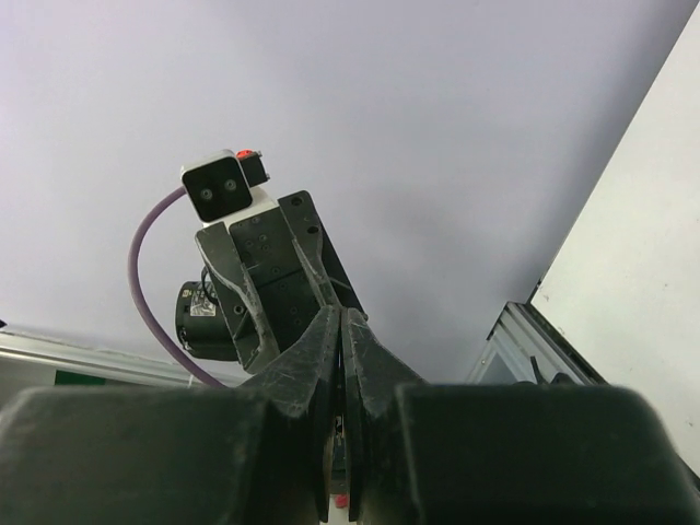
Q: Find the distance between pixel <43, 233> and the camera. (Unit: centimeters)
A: That's 65.9 cm.
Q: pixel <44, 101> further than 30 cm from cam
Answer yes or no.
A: Yes.
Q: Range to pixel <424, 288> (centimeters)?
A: Roughly 77.5 cm.
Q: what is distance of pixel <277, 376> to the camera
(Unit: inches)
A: It's about 3.4 in away.
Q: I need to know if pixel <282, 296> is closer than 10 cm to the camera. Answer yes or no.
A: No.
